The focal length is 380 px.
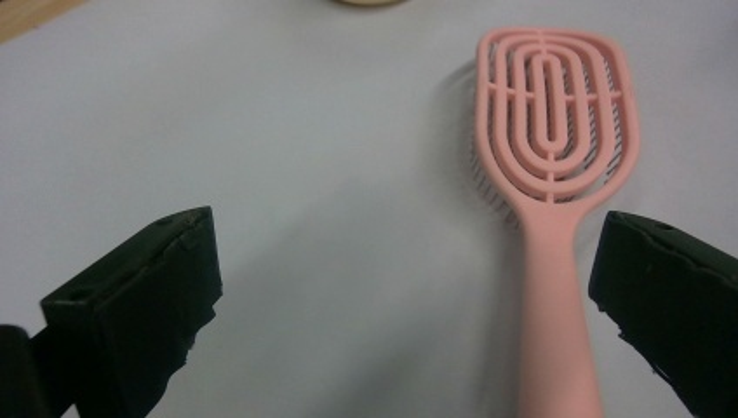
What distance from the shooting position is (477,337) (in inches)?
6.69

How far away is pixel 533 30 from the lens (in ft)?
0.692

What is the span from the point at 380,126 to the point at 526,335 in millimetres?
137

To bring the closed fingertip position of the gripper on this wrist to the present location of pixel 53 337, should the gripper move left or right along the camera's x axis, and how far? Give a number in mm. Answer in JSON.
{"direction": "left", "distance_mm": 56}

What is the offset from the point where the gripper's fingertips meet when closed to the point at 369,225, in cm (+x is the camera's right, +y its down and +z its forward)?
(-0.9, 0.1, 8.4)

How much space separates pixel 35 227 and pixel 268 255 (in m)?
0.138

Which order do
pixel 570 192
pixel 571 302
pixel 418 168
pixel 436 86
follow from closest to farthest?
pixel 571 302
pixel 570 192
pixel 418 168
pixel 436 86

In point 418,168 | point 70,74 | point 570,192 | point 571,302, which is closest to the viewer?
point 571,302

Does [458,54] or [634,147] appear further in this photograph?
[458,54]

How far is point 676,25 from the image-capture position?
246 mm

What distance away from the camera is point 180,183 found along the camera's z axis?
0.217 metres

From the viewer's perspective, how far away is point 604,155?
0.556 ft

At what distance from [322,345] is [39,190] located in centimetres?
19.5

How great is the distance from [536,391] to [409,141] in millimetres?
139

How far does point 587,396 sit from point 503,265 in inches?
2.60

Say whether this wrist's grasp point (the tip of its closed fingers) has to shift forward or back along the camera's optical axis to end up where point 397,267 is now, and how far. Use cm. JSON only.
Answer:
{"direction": "forward", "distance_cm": 7.3}

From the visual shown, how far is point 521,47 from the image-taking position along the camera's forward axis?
20.4 centimetres

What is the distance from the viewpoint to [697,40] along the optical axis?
23.9 centimetres

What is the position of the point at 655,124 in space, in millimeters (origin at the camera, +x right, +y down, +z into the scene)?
(163, -48, 213)

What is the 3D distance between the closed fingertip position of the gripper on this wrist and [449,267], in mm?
80

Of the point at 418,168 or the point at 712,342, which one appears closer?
the point at 712,342

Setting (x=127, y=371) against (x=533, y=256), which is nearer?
(x=127, y=371)

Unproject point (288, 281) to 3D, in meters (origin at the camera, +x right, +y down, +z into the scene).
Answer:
(-0.040, 0.035, 0.187)

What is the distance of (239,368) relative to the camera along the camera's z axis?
17.1cm

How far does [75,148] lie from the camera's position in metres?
0.234

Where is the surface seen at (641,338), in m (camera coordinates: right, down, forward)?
(0.055, 0.026, 0.076)

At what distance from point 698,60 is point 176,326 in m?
0.311
